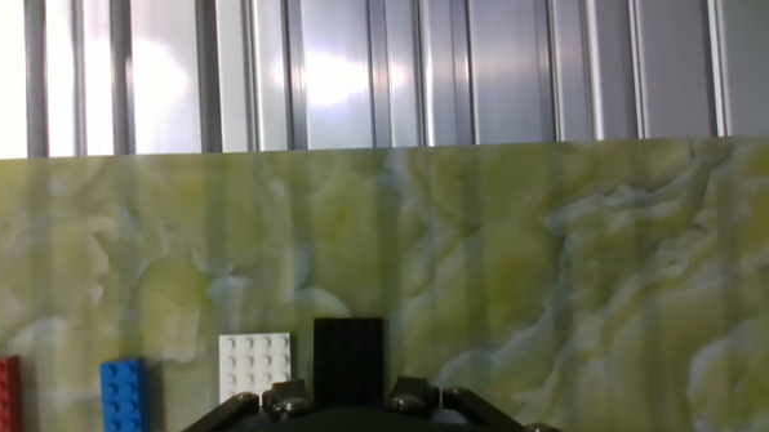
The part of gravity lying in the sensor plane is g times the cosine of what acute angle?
85 deg.
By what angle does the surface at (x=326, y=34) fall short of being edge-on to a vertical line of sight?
90 deg.
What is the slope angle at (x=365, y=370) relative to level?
2 deg.
